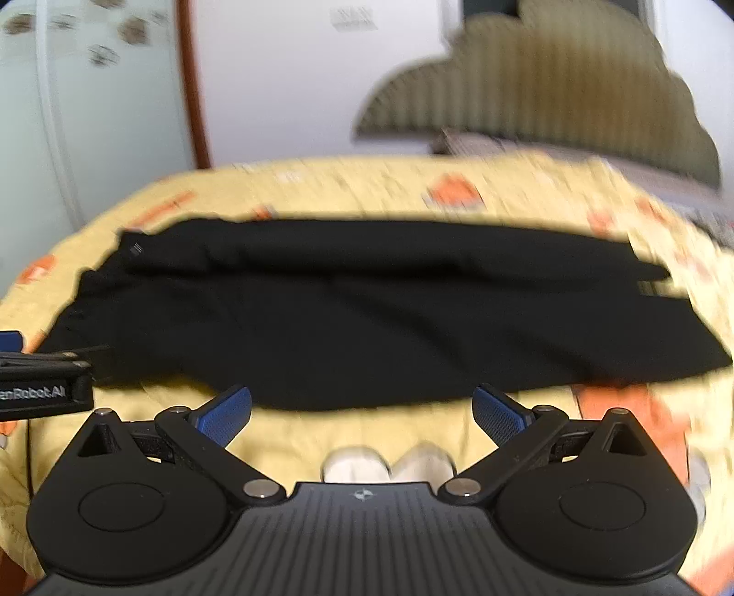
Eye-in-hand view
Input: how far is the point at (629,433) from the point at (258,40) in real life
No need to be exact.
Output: I'd say 1.69 meters.
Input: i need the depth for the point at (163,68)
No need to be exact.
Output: 1.02 meters, roughly.
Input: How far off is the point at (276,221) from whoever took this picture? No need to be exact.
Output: Roughly 0.38 meters.
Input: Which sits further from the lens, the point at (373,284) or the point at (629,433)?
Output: It's the point at (373,284).
